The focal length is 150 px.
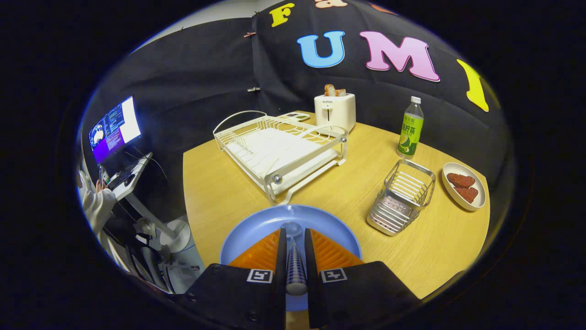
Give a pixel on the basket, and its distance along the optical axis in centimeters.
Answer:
(403, 197), 14.9 centimeters

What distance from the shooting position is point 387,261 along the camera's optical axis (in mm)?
148

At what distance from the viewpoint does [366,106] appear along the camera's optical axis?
601 mm

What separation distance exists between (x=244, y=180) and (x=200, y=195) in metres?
0.13

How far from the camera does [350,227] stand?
222 millimetres

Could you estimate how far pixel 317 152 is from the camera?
312 mm

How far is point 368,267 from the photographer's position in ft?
0.20

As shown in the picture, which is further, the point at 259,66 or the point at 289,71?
the point at 259,66

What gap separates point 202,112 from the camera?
2.666 feet

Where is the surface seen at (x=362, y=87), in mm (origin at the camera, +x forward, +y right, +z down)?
(548, 308, -451)

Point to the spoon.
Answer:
(295, 261)

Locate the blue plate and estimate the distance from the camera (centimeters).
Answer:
(256, 229), 21.9 centimeters

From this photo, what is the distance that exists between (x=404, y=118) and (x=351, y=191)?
299 millimetres

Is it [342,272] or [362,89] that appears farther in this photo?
[362,89]

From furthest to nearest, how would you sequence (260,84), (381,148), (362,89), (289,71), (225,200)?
1. (260,84)
2. (289,71)
3. (362,89)
4. (381,148)
5. (225,200)

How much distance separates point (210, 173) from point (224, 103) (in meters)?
0.78

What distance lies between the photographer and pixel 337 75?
1.939ft

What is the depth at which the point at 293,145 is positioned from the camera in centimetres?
47.1

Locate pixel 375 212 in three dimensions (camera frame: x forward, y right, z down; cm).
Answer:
(20.2, 12.3, 7.4)

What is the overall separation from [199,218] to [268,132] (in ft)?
1.51
